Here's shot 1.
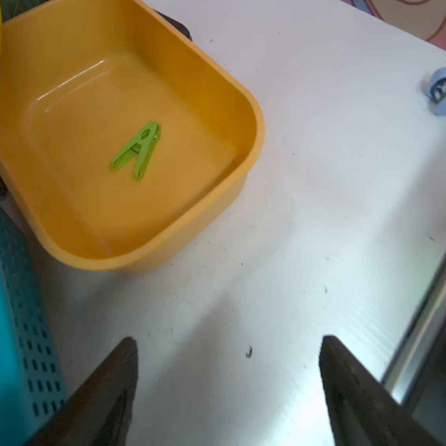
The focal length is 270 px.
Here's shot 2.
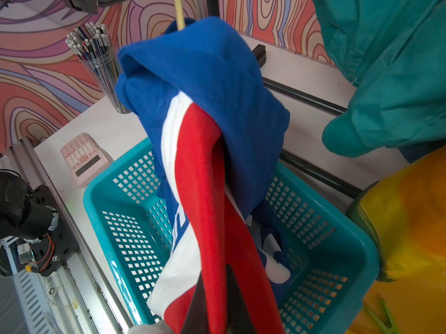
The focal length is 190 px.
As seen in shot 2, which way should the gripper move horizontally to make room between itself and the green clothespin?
left
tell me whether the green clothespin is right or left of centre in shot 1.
left
